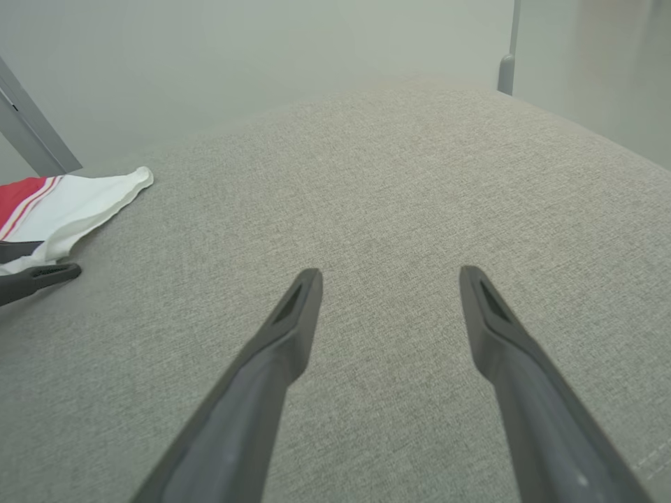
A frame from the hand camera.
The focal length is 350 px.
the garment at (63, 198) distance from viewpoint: 32.5 centimeters
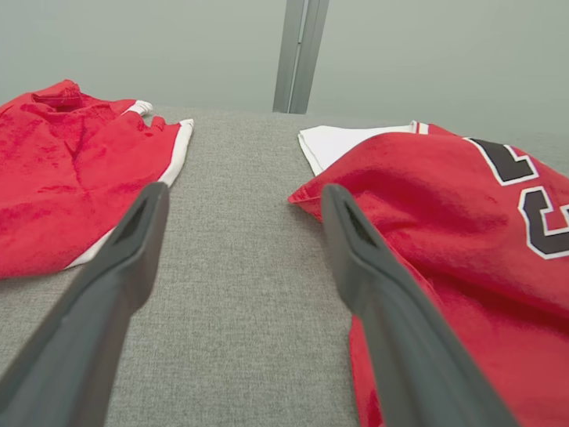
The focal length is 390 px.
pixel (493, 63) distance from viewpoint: 79.6 centimeters
